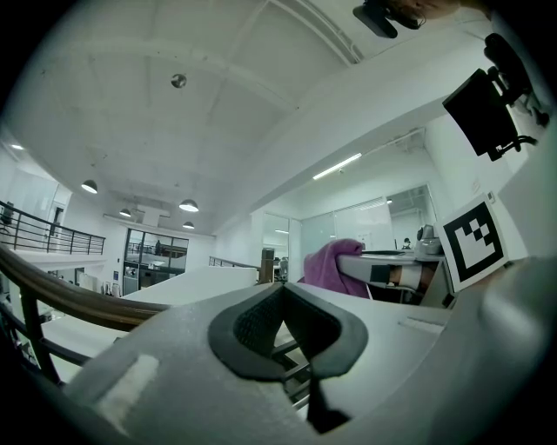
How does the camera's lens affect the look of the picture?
The wide fisheye view bends straight lines and leaves the corners dark.
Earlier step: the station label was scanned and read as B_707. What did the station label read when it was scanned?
B_707
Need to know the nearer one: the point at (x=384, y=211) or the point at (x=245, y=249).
the point at (x=384, y=211)
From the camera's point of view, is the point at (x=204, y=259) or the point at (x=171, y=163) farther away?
the point at (x=204, y=259)
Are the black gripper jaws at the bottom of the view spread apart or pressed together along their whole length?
The jaws are spread apart, with a gap between them.
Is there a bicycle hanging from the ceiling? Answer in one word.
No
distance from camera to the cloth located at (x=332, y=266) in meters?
0.16 m
